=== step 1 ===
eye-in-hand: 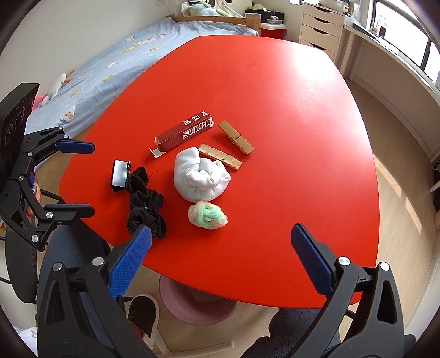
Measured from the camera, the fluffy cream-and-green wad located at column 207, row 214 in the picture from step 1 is fifteen centimetres away.
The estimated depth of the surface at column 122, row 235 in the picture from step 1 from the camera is seventeen centimetres.
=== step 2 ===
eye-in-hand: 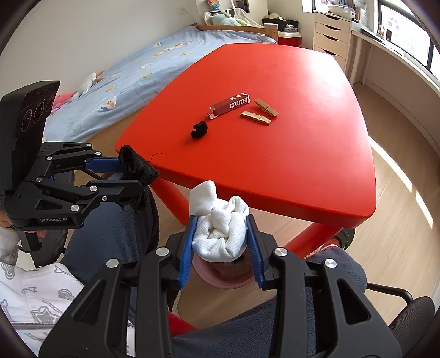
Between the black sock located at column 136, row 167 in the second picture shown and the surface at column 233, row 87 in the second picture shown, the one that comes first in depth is the black sock located at column 136, row 167 in the second picture shown.
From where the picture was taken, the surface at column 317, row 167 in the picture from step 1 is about nineteen centimetres away.
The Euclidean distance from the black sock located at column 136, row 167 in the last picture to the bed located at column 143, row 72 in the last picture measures ninety-six centimetres.
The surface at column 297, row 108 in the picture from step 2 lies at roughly twenty-nine centimetres from the camera.
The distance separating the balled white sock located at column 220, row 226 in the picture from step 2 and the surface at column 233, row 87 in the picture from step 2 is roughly thirty-six centimetres.
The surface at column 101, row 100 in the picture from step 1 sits forty-eight centimetres from the camera.
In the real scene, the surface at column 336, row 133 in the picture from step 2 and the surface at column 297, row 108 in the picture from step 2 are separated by nine centimetres, point to point.
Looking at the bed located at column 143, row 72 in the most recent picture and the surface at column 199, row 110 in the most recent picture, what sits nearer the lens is the surface at column 199, row 110 in the most recent picture.
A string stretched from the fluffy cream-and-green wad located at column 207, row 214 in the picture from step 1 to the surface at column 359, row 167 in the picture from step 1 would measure twenty-two centimetres.
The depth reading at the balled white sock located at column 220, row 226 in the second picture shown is ten centimetres.
